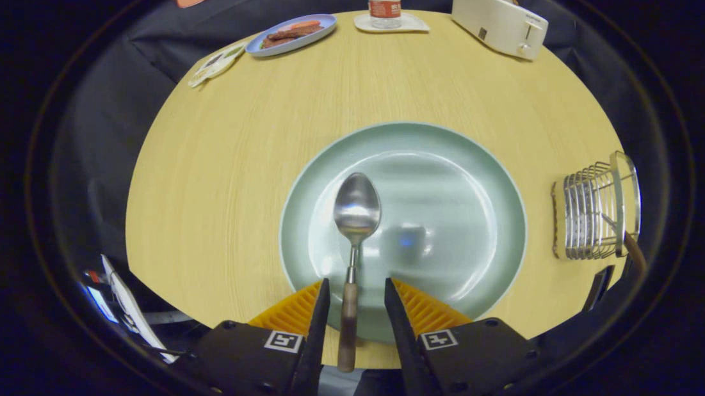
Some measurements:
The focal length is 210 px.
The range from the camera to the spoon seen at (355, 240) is 16.1cm.
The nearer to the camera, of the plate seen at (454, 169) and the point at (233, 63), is the plate seen at (454, 169).
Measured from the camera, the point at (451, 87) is 20.1cm away.
